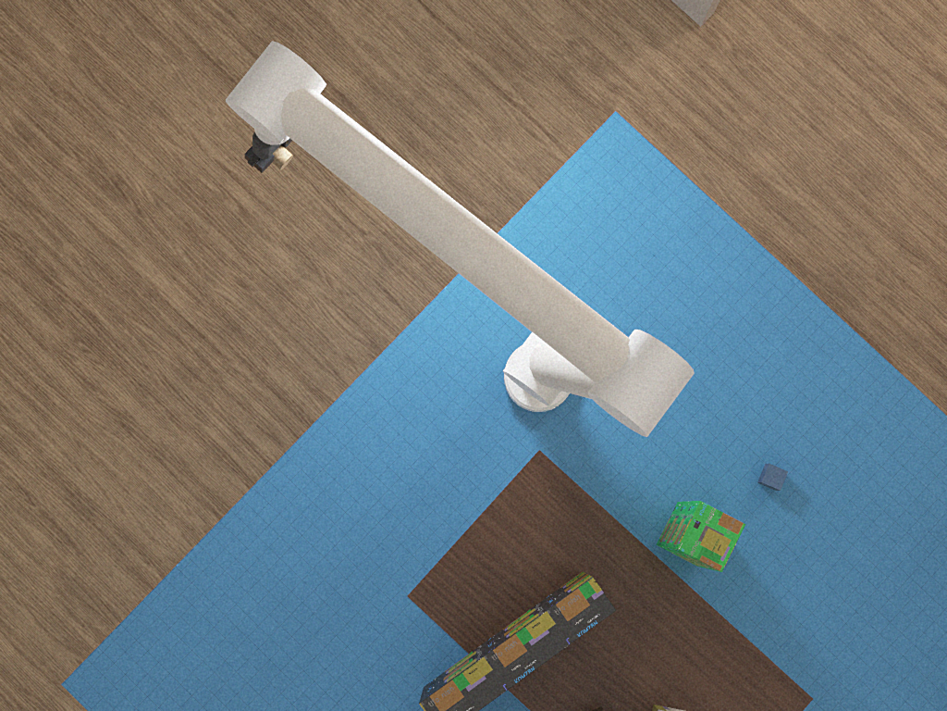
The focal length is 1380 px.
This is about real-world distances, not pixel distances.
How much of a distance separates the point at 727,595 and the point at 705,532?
9.35 inches

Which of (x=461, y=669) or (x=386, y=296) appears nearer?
(x=461, y=669)

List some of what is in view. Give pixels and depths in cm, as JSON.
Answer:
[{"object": "block", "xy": [772, 477], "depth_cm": 202.7}]

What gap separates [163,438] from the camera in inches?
112.21

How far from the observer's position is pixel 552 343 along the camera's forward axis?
1.49 meters

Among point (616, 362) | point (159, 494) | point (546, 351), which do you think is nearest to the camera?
point (616, 362)

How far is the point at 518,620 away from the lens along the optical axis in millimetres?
1992

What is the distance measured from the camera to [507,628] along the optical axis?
2.00 metres

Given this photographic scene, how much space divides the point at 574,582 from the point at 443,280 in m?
1.07

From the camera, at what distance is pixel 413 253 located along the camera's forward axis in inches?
113.90

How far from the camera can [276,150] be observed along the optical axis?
71.02 inches

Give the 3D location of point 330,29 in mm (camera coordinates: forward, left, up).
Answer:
(2948, 305, 695)

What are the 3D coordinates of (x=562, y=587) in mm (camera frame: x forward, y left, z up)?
(2012, -130, -337)

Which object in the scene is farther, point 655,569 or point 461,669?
point 655,569

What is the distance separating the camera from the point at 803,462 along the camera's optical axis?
6.757 feet

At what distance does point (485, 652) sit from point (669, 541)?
300 mm

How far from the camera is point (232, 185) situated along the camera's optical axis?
2.91 m

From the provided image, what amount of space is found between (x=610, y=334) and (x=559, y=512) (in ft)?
2.07
